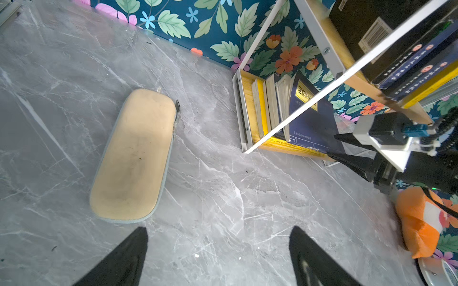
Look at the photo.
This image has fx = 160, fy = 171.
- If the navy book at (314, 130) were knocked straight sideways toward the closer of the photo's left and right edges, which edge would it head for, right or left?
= right
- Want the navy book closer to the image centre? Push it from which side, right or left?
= right
